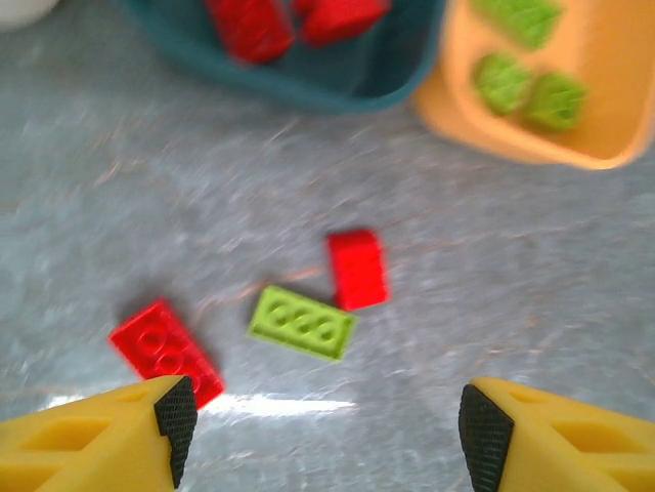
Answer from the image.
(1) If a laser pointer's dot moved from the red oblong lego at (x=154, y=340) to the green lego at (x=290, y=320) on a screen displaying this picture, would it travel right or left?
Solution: Right.
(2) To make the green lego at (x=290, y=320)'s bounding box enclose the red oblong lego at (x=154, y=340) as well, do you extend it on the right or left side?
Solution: Left.
